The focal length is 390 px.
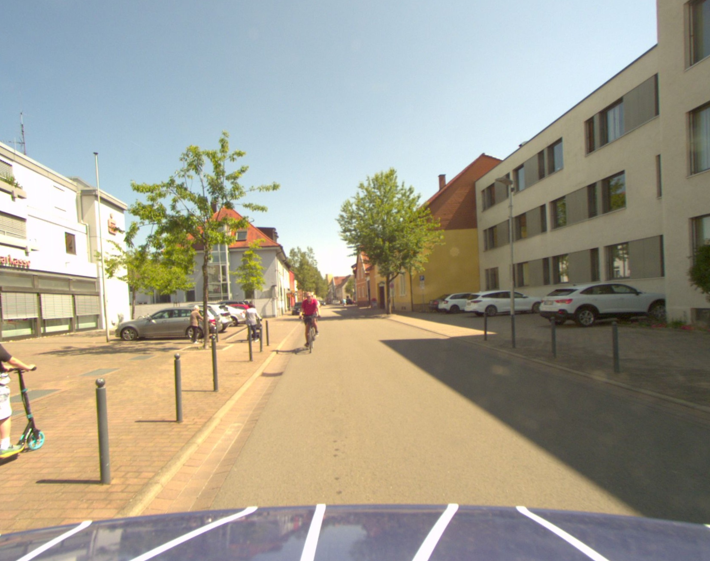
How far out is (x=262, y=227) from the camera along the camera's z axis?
4387 cm

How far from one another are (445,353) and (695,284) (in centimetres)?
642

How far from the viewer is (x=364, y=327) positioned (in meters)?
20.9

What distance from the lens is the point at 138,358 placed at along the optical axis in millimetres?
11725

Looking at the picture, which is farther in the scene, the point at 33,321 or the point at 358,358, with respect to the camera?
the point at 33,321

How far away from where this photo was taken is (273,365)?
412 inches

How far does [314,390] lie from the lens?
283 inches

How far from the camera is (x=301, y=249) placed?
4596 cm

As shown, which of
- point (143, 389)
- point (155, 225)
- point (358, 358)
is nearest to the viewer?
point (143, 389)

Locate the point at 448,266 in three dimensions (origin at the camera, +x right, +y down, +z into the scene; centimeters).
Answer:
(777, -103, 3482)

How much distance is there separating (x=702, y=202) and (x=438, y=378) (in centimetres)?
1080

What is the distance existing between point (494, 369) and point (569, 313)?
747cm

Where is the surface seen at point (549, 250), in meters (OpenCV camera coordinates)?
(11.57, -1.70, 25.06)

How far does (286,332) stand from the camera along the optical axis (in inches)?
786

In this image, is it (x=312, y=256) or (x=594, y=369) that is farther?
(x=312, y=256)

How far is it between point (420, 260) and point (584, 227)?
12.0 meters

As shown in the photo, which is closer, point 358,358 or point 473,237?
point 358,358

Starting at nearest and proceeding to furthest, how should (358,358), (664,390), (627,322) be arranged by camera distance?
(664,390) → (358,358) → (627,322)

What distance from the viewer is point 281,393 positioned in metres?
7.15

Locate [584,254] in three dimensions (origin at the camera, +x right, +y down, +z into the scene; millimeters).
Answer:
(11943, -1246, 22032)

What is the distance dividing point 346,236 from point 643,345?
2551cm

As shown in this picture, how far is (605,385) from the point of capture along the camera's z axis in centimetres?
695

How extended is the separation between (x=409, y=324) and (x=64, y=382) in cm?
1645
